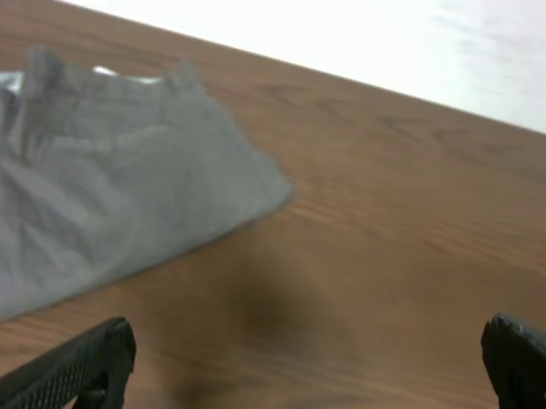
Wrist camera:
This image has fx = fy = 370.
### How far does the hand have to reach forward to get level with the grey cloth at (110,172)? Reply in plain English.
28.6 cm along the approach axis.

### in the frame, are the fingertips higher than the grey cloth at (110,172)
No.

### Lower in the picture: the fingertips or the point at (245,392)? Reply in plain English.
The point at (245,392) is lower in the picture.

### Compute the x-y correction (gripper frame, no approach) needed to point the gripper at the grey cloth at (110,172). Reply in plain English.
Move 20.6 cm to the left and 6.5 cm down.

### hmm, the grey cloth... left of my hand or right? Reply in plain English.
Pretty sure it's left.

